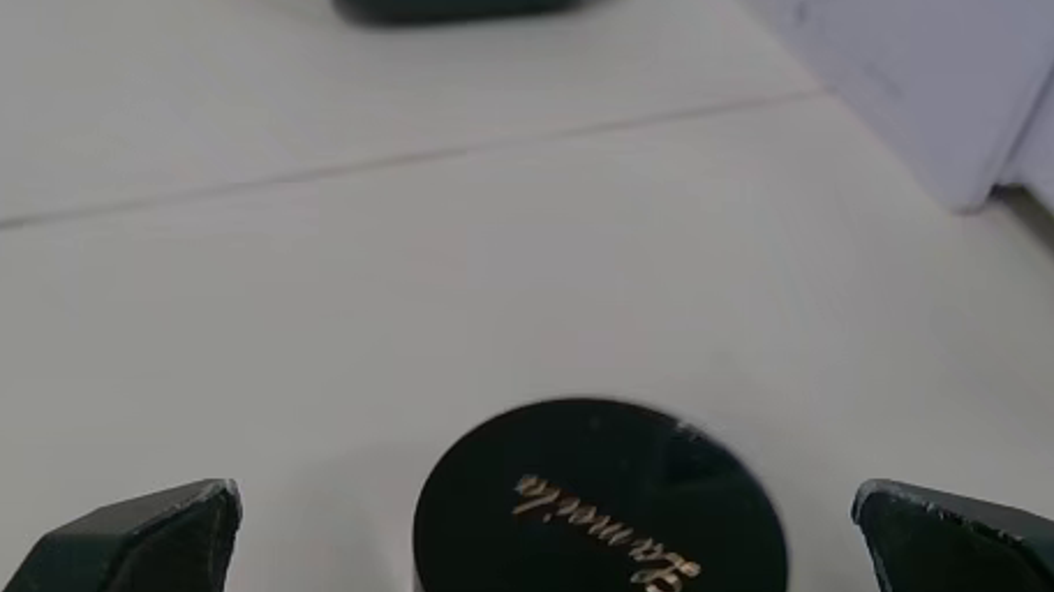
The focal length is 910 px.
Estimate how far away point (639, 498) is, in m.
0.130
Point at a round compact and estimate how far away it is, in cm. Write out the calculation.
Pixel: (604, 572)
Edges: (417, 588), (784, 588)
Apparent span = 784 - 417 = 367 px
Physical span ~ 4.9 cm
Depth = focal length * physical span / apparent span = 910 * 4.9 / 367 = 12.1 cm
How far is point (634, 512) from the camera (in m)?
0.128
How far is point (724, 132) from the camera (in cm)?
25.4
